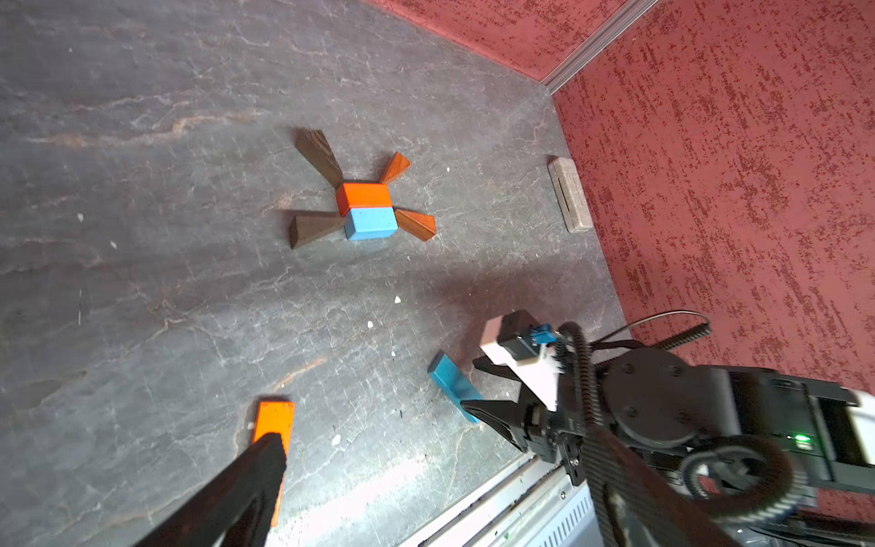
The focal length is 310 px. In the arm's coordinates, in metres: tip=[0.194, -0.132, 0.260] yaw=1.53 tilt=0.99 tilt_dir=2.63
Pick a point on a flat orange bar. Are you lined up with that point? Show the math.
Flat orange bar: pixel (275, 422)
Spot straight below the gripper: (285, 415)
Gap right in the image ≈ -0.008 m
Gap up in the image ≈ -0.004 m
Image right, in the arm's axes = (cos(yaw), sin(yaw)) = (cos(1.53), sin(1.53)) = (0.041, 0.999)
Image up, in the arm's axes = (-sin(yaw), cos(yaw)) = (-0.999, 0.041)
Move = gap right * image right + gap up * image up = -0.008 * (0.041, 0.999) + (-0.004) * (-0.999, 0.041) = (0.004, -0.008) m
Target = tip + move = (0.194, -0.132) + (0.004, -0.008) = (0.198, -0.140) m
Distance to move = sqrt(0.004^2 + (-0.008)^2) = 0.009 m
Lined up (within 0.02 m)? 0.009 < 0.02, so yes
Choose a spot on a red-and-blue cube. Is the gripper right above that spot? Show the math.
Red-and-blue cube: pixel (367, 210)
Spot straight below the gripper: (285, 415)
Gap right in the image ≈ 0.055 m
Gap up in the image ≈ 0.211 m
Image right, in the arm's axes = (cos(yaw), sin(yaw)) = (cos(1.53), sin(1.53)) = (0.041, 0.999)
Image up, in the arm's axes = (-sin(yaw), cos(yaw)) = (-0.999, 0.041)
Move = gap right * image right + gap up * image up = 0.055 * (0.041, 0.999) + 0.211 * (-0.999, 0.041) = (-0.209, 0.064) m
Target = tip + move = (0.194, -0.132) + (-0.209, 0.064) = (-0.015, -0.068) m
Distance to move = sqrt((-0.209)^2 + 0.064^2) = 0.219 m
Lined up (within 0.02 m)? 0.219 >= 0.02, so no
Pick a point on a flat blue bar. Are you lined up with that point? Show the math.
Flat blue bar: pixel (451, 384)
Spot straight below the gripper: (285, 415)
Gap right in the image ≈ 0.191 m
Gap up in the image ≈ 0.029 m
Image right, in the arm's axes = (cos(yaw), sin(yaw)) = (cos(1.53), sin(1.53)) = (0.041, 0.999)
Image up, in the arm's axes = (-sin(yaw), cos(yaw)) = (-0.999, 0.041)
Move = gap right * image right + gap up * image up = 0.191 * (0.041, 0.999) + 0.029 * (-0.999, 0.041) = (-0.021, 0.192) m
Target = tip + move = (0.194, -0.132) + (-0.021, 0.192) = (0.173, 0.060) m
Distance to move = sqrt((-0.021)^2 + 0.192^2) = 0.193 m
Lined up (within 0.02 m)? 0.193 >= 0.02, so no
